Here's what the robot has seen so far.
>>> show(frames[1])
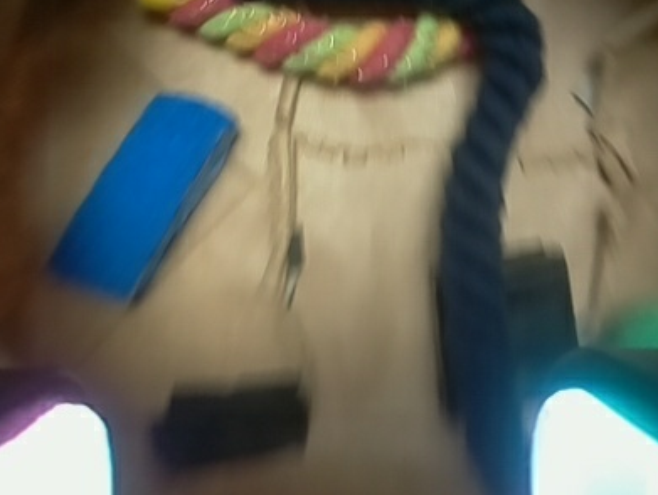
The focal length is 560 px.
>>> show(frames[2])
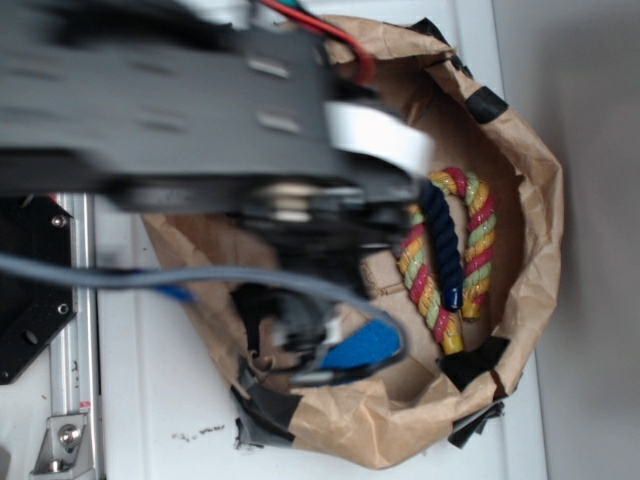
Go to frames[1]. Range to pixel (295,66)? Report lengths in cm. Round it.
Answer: Looks like 18cm.
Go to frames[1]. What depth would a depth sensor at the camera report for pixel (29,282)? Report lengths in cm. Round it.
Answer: The camera is 18cm from pixel (29,282).
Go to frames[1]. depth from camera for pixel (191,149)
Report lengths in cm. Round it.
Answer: Roughly 17cm from the viewpoint.
